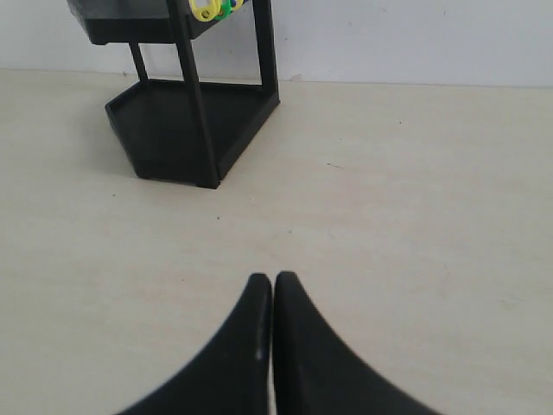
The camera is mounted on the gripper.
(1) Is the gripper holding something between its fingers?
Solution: No, there's nothing held between its fingers.
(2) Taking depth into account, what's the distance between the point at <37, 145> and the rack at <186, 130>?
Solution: 21.6 cm
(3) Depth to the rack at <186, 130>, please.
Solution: 55.8 cm
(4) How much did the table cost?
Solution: Can't tell from the photo.
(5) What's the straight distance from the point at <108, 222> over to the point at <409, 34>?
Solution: 46.5 cm
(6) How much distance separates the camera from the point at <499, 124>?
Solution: 52.1 cm
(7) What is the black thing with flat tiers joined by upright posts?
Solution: A tiered rack or stand.
